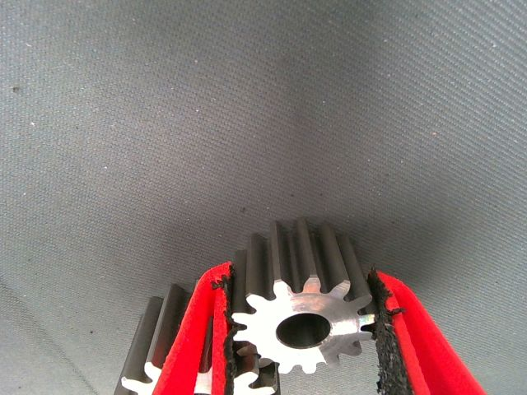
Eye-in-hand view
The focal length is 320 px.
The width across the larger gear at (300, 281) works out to 0.035 m.
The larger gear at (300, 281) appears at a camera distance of 0.079 m.
